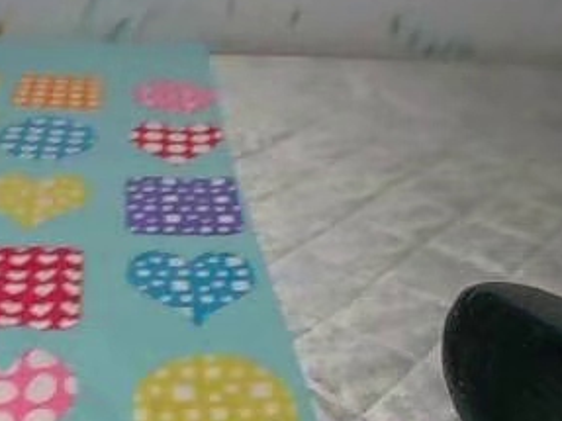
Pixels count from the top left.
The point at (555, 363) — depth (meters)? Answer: Maybe 0.085 m.
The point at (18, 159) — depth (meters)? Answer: Maybe 0.955 m.
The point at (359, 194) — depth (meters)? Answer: Maybe 0.998 m.
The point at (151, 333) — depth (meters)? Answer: Maybe 0.698 m.
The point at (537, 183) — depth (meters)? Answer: Maybe 1.083 m.
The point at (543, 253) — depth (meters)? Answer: Maybe 0.916 m.
